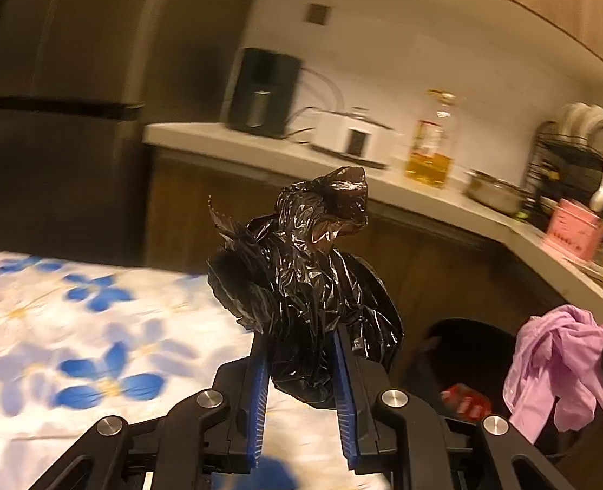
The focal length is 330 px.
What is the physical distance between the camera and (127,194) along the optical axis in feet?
2.529

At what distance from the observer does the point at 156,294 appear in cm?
40.4

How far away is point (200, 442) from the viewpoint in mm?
61

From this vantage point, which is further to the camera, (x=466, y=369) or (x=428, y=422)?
(x=466, y=369)

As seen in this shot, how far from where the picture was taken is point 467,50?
107.8 cm

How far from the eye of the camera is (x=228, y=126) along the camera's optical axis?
3.523 feet

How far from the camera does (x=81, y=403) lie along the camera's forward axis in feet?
0.670

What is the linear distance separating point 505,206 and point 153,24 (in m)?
1.215

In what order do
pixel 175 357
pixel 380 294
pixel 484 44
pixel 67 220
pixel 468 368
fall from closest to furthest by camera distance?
1. pixel 380 294
2. pixel 175 357
3. pixel 468 368
4. pixel 67 220
5. pixel 484 44

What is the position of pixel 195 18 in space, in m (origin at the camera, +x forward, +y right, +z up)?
(0.768, -0.304, 0.654)

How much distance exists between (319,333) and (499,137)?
56.54 inches

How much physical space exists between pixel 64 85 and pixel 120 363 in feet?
2.547

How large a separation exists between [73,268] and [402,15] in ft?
4.517

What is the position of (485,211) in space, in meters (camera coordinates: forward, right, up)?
(0.889, 0.549, 0.102)

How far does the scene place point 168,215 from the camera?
2.836ft

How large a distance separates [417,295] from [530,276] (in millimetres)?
319

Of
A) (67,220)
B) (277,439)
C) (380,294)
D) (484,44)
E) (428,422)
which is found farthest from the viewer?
(484,44)

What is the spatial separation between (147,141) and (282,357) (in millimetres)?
831

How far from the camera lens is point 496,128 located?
3.838 feet

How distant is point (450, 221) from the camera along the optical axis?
76.4cm

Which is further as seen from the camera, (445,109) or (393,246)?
(445,109)

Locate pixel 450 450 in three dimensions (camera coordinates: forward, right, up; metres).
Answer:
(0.061, 0.035, -0.048)

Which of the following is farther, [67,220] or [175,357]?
[67,220]
